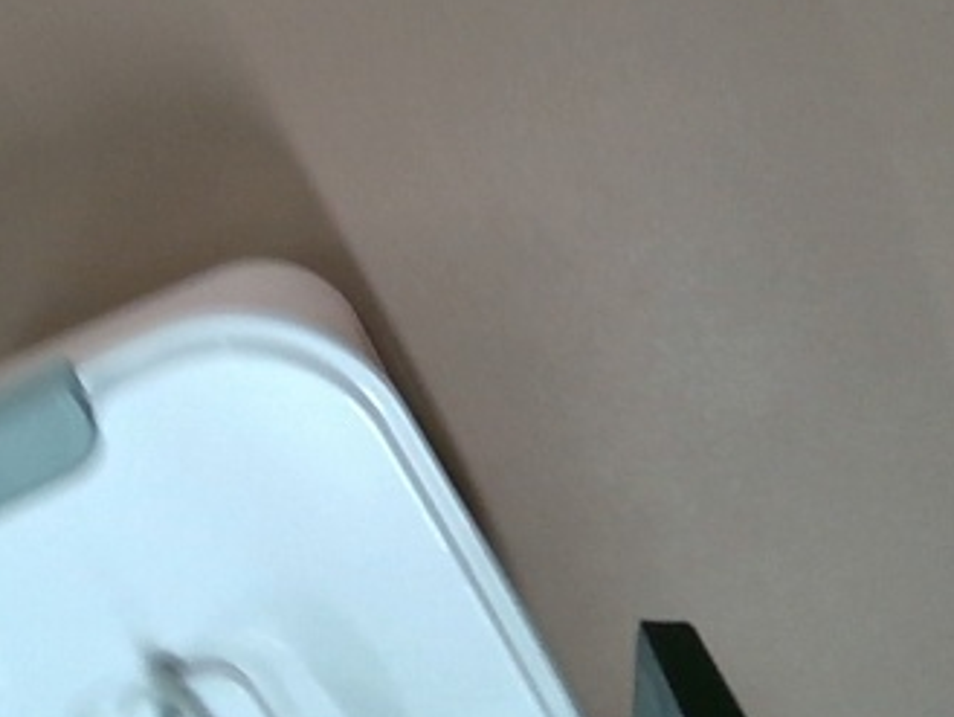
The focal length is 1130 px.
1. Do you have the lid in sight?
yes
